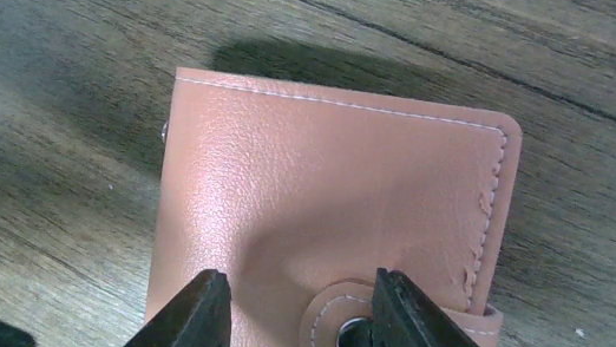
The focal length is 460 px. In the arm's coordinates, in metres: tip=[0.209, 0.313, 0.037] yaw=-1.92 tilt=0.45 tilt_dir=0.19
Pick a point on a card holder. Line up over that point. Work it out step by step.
Card holder: at (321, 192)
Where the gripper would land: (306, 292)
Offset right in the picture ~ 0.003 m
Offset up in the picture ~ 0.021 m
Picture right, in the arm's axes = (cos(yaw), sin(yaw)) = (cos(-1.92), sin(-1.92)) = (-0.342, -0.940)
Picture up, in the arm's axes = (-sin(yaw), cos(yaw)) = (0.940, -0.342)
Move = offset right * picture right + offset up * picture up = 0.003 * (-0.342, -0.940) + 0.021 * (0.940, -0.342) = (0.019, -0.010) m
Goal = tip + move = (0.209, 0.313) + (0.019, -0.010) = (0.228, 0.303) m
Length of the move = sqrt(0.019**2 + (-0.010)**2) = 0.021 m
Lined up before moving (within 0.02 m)? 0.021 >= 0.02, so no
